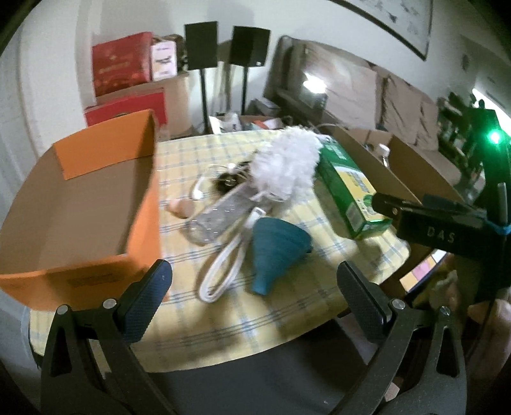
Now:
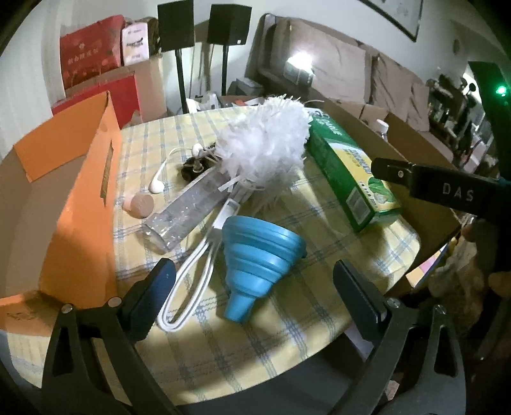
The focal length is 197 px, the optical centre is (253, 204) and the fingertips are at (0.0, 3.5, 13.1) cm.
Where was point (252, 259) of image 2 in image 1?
[272, 251]
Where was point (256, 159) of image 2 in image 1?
[278, 178]
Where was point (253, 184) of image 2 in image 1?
[276, 196]
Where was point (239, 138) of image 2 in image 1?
[266, 162]
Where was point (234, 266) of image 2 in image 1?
[259, 255]
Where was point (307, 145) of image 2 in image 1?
[317, 167]
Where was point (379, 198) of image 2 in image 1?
[371, 210]
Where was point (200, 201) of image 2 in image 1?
[233, 208]
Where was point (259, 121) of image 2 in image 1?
[280, 149]
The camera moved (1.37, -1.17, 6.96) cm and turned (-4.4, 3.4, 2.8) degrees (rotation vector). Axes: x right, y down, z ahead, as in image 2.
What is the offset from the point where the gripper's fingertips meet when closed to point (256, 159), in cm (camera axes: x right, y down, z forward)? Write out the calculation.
Match in image 1: (278, 178)
Lens distortion: small
With the camera's turn undone = (278, 178) rotated by (4.4, -3.4, -2.8) degrees = (265, 162)
Parallax in x = 265 - 256 = 9 px, too small to triangulate
Depth ~ 20.1 cm
Right of the camera ~ 0.3 cm
Down from the camera ~ -4.8 cm
Offset = (right, down, depth) - fingertips = (0.3, -4.8, 20.1) - (0.0, 3.5, 13.1) = (0.3, -8.3, 7.0) cm
Between the fingers? no
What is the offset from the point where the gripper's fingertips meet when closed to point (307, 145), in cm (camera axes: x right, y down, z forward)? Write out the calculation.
Match in image 1: (317, 167)
Lens distortion: small
With the camera's turn undone = (317, 167) rotated by (4.4, -3.4, -2.8) degrees = (303, 149)
Parallax in x = 303 - 307 = -4 px, too small to triangulate
Depth ~ 30.8 cm
Right of the camera ~ 9.1 cm
Down from the camera ~ -9.9 cm
Offset = (right, down, depth) - fingertips = (9.1, -9.9, 30.8) - (0.0, 3.5, 13.1) = (9.1, -13.4, 17.7) cm
Between the fingers? no
